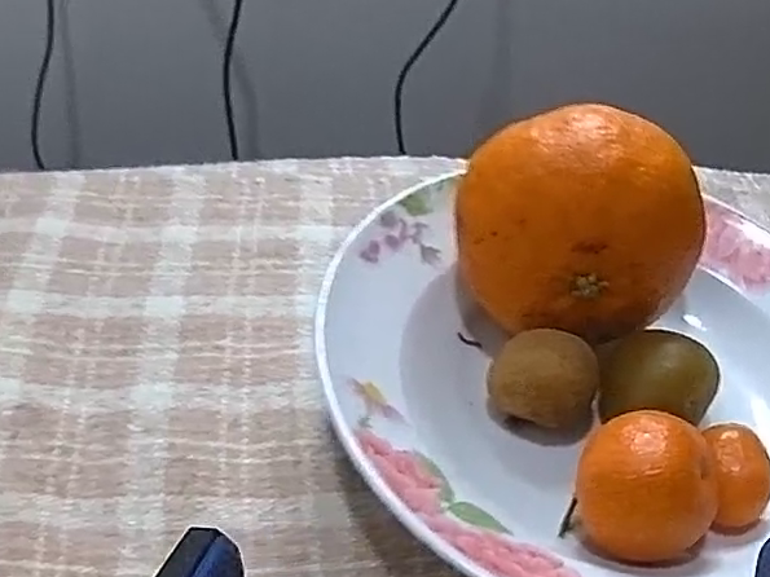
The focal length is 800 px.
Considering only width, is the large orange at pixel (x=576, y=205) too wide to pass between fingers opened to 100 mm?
no

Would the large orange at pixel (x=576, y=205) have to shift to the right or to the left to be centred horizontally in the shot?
left

